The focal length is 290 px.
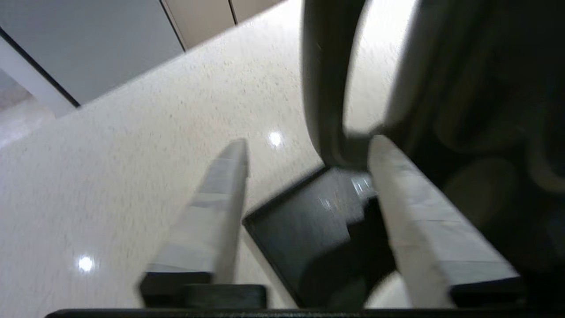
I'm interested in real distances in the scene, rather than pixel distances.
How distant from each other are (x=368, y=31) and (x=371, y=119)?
0.601 ft

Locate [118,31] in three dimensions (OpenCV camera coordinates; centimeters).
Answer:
(-75.0, -60.1, 129.3)

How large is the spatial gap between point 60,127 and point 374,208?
0.465 metres

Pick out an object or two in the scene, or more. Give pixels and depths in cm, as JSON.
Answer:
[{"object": "kettle handle", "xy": [325, 84], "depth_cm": 12.0}]

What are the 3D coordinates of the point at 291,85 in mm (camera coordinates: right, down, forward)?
(12, -108, 401)

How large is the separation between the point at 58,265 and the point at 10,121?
85.19 inches

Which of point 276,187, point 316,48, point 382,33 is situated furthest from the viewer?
point 382,33

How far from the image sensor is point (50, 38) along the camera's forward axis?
115.0 cm

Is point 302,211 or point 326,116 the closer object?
point 326,116

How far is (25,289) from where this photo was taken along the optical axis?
0.288m

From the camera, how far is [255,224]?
0.280 meters

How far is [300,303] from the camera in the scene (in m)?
0.238

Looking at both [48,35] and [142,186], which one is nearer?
[142,186]

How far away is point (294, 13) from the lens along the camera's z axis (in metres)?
0.504

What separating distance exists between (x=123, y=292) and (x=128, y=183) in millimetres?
131

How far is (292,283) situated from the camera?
0.247m

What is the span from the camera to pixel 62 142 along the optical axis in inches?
16.21

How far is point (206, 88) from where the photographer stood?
0.426 meters
